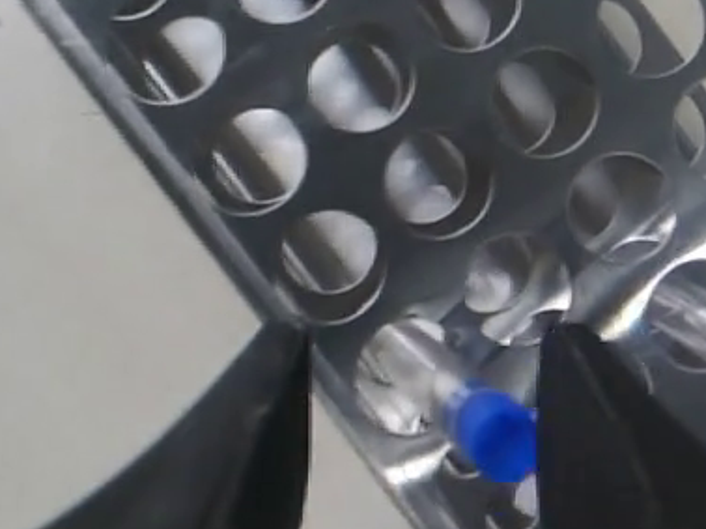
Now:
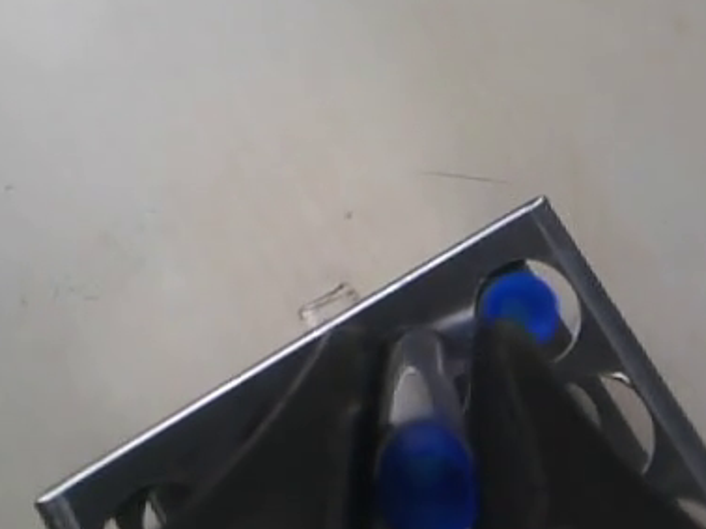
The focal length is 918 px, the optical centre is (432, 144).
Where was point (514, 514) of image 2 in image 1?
on the gripper
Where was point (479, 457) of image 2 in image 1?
on the gripper
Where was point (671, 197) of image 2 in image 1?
out of view
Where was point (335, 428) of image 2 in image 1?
on the gripper
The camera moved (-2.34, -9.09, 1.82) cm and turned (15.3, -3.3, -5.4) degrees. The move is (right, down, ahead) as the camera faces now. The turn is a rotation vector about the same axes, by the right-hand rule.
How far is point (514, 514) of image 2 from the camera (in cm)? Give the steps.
Same point in image 1: it moves with the camera, so can't triangulate
Depth by eye ≈ 8.2 cm
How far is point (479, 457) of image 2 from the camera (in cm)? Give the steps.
Same point in image 1: it moves with the camera, so can't triangulate
Depth by eye ≈ 10.5 cm
